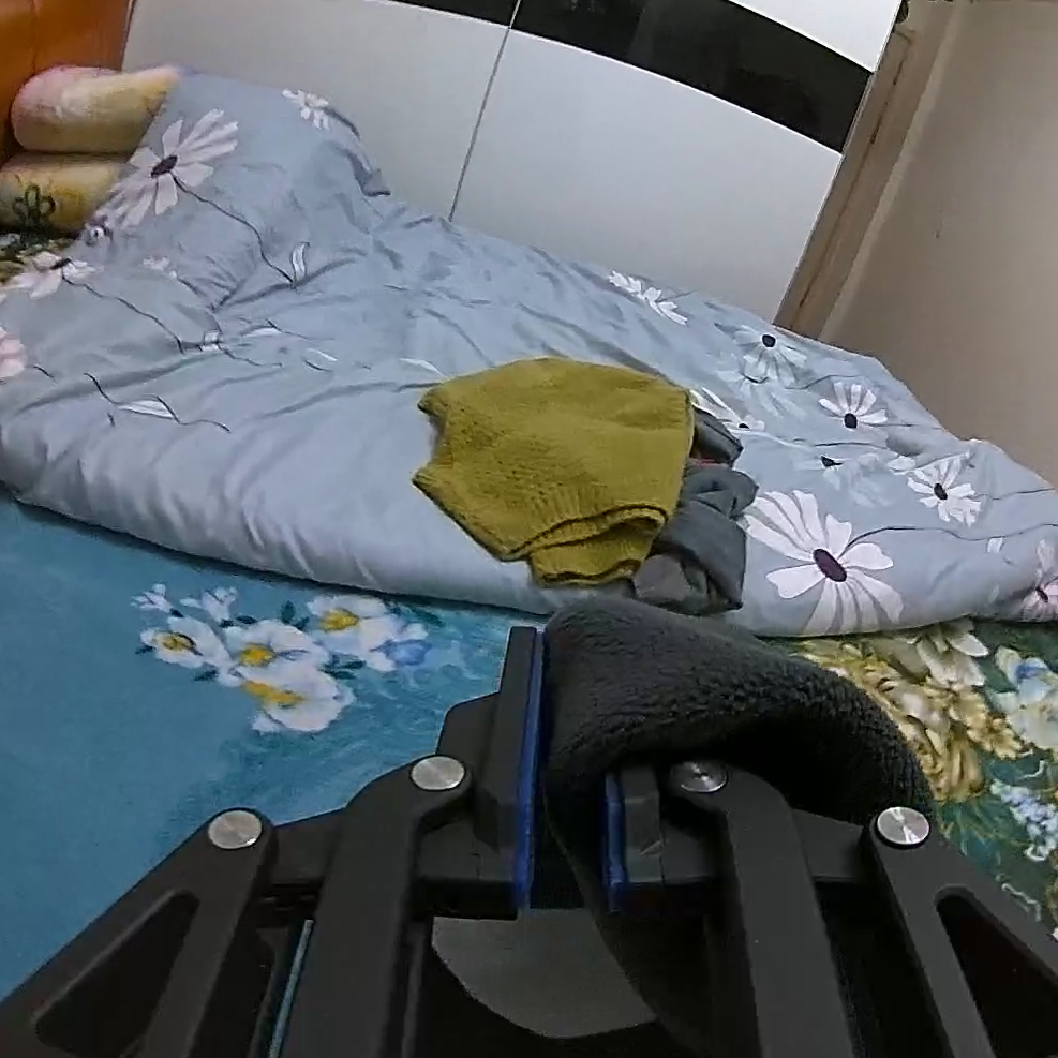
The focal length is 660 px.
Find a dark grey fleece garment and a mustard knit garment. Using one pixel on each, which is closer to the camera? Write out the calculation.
Dark grey fleece garment: pixel (693, 690), depth ≈ 9.1 cm
Mustard knit garment: pixel (555, 463), depth ≈ 60.0 cm
Comparison: 9.1 < 60.0
Closer to the camera: dark grey fleece garment
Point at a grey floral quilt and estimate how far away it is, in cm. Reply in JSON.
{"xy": [210, 376], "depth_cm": 62.0}
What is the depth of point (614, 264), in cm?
180.0
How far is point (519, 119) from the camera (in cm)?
155.3
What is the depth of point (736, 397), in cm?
100.9
